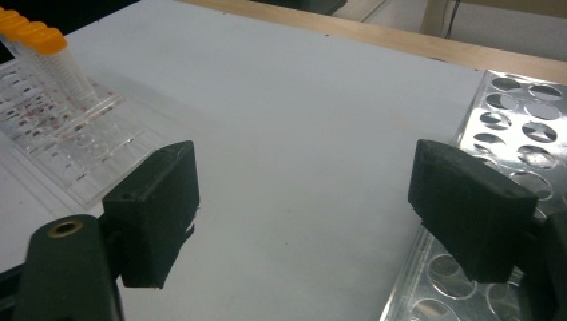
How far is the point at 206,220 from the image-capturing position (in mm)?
239

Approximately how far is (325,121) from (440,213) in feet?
0.758

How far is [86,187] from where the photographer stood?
0.268m

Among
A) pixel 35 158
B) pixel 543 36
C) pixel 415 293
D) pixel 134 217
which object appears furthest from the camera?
pixel 543 36

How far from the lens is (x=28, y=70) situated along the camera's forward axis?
0.922 feet

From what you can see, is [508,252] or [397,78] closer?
[508,252]

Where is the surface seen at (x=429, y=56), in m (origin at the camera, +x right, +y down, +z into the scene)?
(0.208, -0.147, 0.410)

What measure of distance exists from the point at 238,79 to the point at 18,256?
27.4 centimetres

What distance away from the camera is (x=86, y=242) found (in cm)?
6.1

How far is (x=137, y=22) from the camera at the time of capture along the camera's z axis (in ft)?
1.673

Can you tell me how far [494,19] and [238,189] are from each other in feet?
7.582

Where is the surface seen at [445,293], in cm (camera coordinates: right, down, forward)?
(9.3, 7.6, 16.5)

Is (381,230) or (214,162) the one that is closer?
(381,230)

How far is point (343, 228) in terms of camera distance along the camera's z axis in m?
0.225

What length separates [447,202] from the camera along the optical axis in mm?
80

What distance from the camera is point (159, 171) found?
3.10 inches

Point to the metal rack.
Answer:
(515, 134)

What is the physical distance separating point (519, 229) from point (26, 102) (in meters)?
0.337
